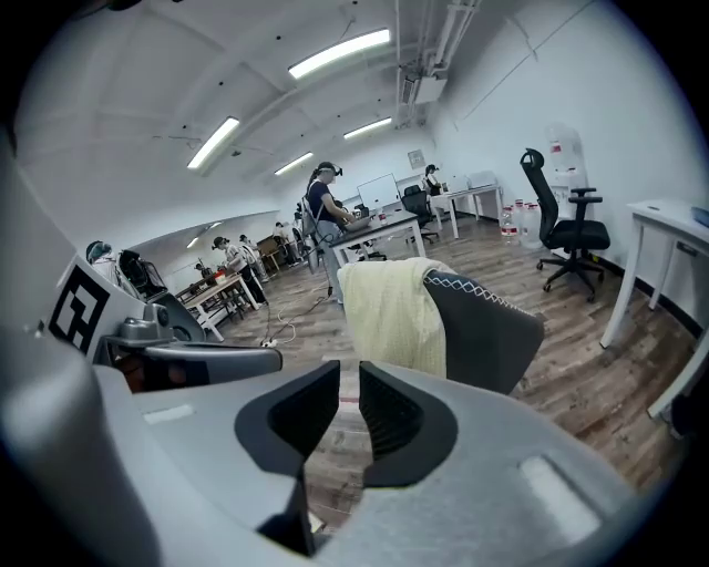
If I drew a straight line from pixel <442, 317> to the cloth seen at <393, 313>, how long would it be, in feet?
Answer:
0.2 feet
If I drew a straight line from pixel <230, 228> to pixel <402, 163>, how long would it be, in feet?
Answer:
18.1 feet
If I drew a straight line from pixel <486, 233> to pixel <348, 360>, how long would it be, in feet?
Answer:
9.1 feet
